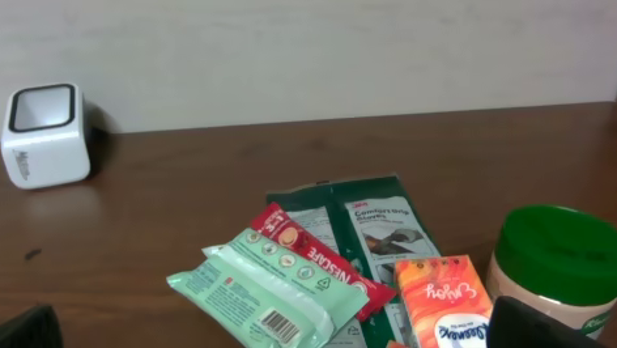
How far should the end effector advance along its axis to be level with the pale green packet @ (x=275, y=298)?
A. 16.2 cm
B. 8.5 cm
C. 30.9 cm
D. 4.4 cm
A.
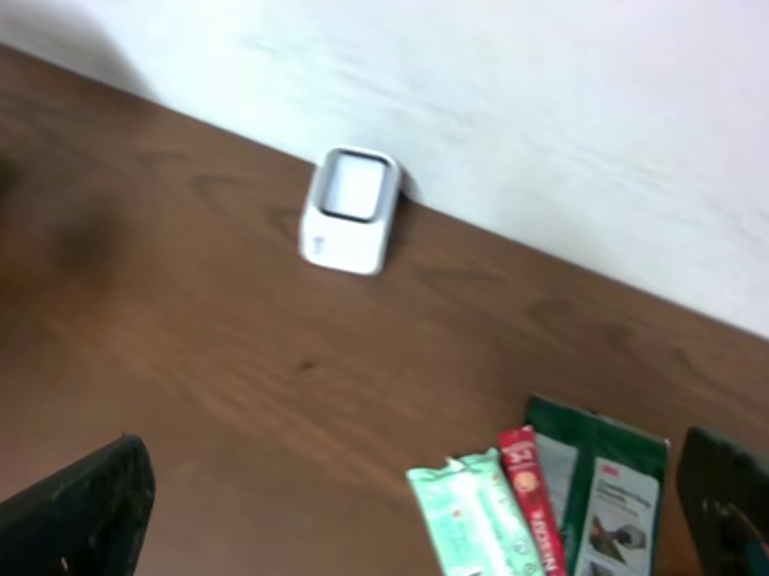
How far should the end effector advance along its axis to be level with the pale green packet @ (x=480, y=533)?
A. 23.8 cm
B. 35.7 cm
A.
